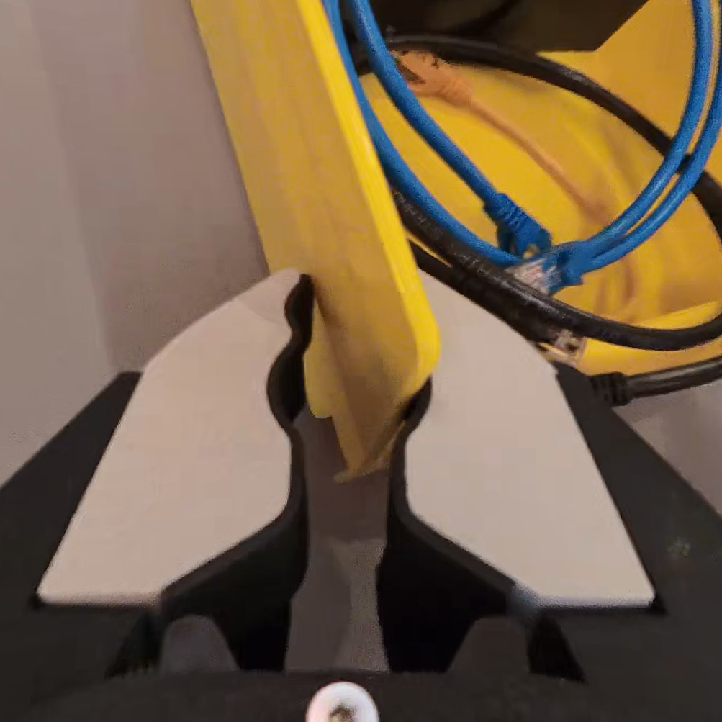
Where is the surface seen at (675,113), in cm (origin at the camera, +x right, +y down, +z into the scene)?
(13.4, -10.7, 24.2)

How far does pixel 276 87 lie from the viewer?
119mm

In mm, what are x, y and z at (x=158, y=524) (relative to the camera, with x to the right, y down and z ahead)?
(-24, 19, 71)

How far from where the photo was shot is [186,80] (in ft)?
0.637

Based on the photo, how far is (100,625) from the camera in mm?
62

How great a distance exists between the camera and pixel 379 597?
174 mm

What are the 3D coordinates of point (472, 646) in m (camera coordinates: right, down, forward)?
(0.011, 0.028, 0.060)

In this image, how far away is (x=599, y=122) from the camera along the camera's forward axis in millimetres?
256

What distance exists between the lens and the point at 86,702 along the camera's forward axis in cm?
5.2

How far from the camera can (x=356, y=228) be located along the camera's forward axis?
0.098 m

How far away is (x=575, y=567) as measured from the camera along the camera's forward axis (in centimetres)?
6.8

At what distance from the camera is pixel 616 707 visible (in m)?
0.053
